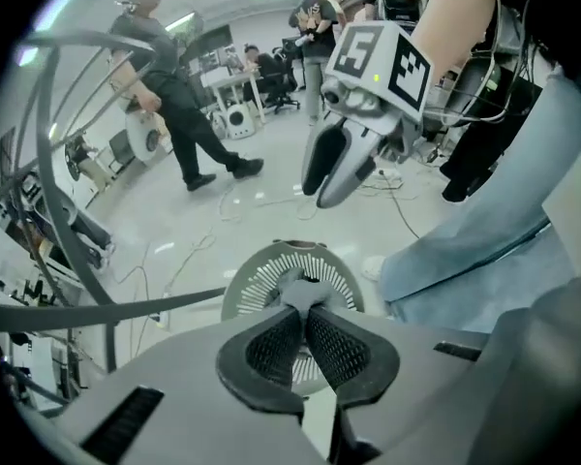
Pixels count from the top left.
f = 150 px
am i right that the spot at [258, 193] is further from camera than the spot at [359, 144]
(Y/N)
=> Y
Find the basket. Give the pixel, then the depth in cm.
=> [252, 276], 40.4 centimetres
